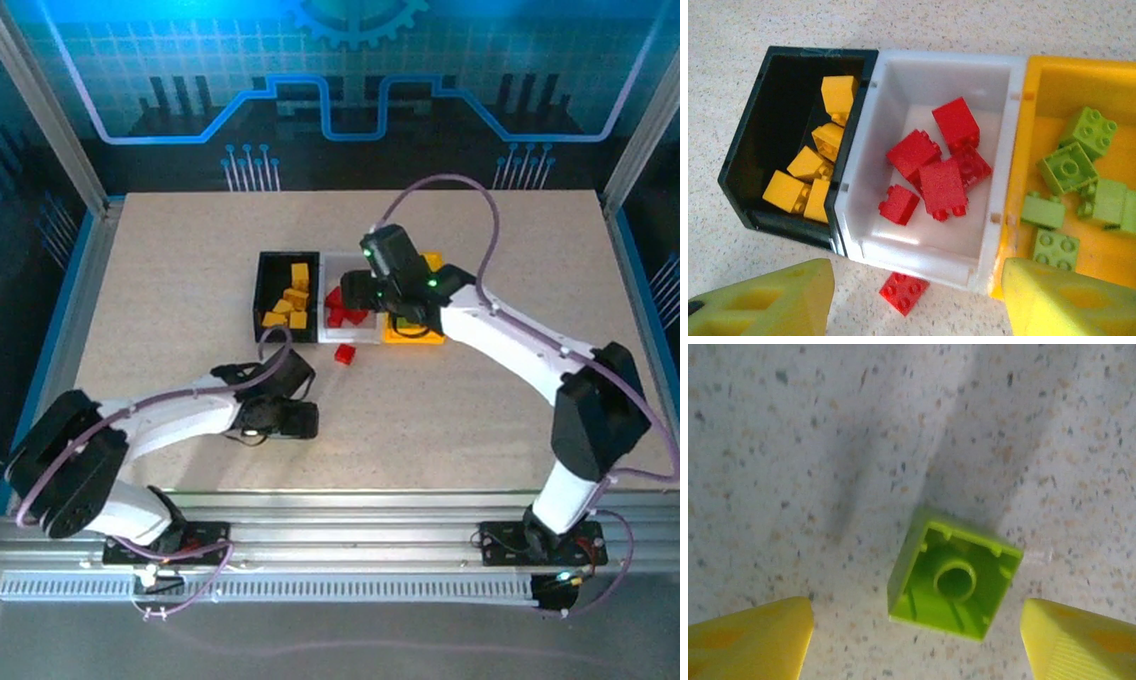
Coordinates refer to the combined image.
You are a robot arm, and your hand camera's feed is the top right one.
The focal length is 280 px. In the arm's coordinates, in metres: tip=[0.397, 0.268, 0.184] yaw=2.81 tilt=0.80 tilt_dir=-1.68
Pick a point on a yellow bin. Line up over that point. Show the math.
Yellow bin: at (1080, 78)
Where the gripper would land: (953, 265)
Gap right in the picture ~ 0.101 m
Gap up in the picture ~ 0.127 m
Picture right, in the arm's axes = (cos(yaw), sin(yaw)) = (cos(2.81), sin(2.81)) = (-0.946, 0.326)
Picture up, in the arm's axes = (-sin(yaw), cos(yaw)) = (-0.326, -0.946)
Move = gap right * picture right + gap up * picture up = 0.101 * (-0.946, 0.326) + 0.127 * (-0.326, -0.946) = (-0.137, -0.087) m
Target = tip + move = (0.397, 0.268) + (-0.137, -0.087) = (0.260, 0.181) m
Distance to move = sqrt((-0.137)**2 + (-0.087)**2) = 0.162 m
Lined up before moving (within 0.02 m)? 0.162 >= 0.02, so no
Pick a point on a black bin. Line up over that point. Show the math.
Black bin: at (773, 98)
Where the gripper would land: (953, 265)
Gap right in the picture ~ -0.168 m
Gap up in the picture ~ 0.160 m
Picture right, in the arm's axes = (cos(yaw), sin(yaw)) = (cos(2.81), sin(2.81)) = (-0.946, 0.326)
Picture up, in the arm's axes = (-sin(yaw), cos(yaw)) = (-0.326, -0.946)
Move = gap right * picture right + gap up * picture up = -0.168 * (-0.946, 0.326) + 0.160 * (-0.326, -0.946) = (0.107, -0.206) m
Target = tip + move = (0.397, 0.268) + (0.107, -0.206) = (0.504, 0.062) m
Distance to move = sqrt(0.107**2 + (-0.206)**2) = 0.232 m
Lined up before moving (within 0.02 m)? 0.232 >= 0.02, so no
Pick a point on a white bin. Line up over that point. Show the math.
White bin: at (918, 78)
Where the gripper would land: (953, 265)
Gap right in the picture ~ -0.019 m
Gap up in the picture ~ 0.157 m
Picture right, in the arm's axes = (cos(yaw), sin(yaw)) = (cos(2.81), sin(2.81)) = (-0.946, 0.326)
Picture up, in the arm's axes = (-sin(yaw), cos(yaw)) = (-0.326, -0.946)
Move = gap right * picture right + gap up * picture up = -0.019 * (-0.946, 0.326) + 0.157 * (-0.326, -0.946) = (-0.033, -0.155) m
Target = tip + move = (0.397, 0.268) + (-0.033, -0.155) = (0.364, 0.113) m
Distance to move = sqrt((-0.033)**2 + (-0.155)**2) = 0.158 m
Lined up before moving (within 0.02 m)? 0.158 >= 0.02, so no
